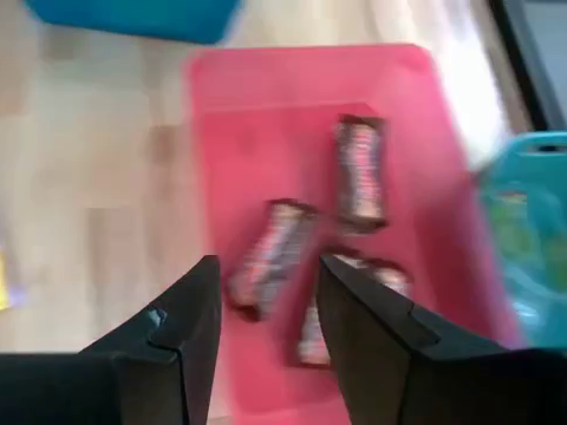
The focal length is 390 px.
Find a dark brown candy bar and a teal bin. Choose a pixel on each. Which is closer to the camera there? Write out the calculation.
Dark brown candy bar: at (260, 276), depth ~ 26.1 cm
Teal bin: at (191, 21), depth ~ 30.5 cm
Compare the depths: 26.1 < 30.5
Closer: dark brown candy bar
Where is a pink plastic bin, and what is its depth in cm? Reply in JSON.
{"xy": [271, 93], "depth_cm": 31.1}
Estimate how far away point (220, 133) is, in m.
0.314
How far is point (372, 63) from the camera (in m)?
0.295
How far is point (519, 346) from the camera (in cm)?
23.8
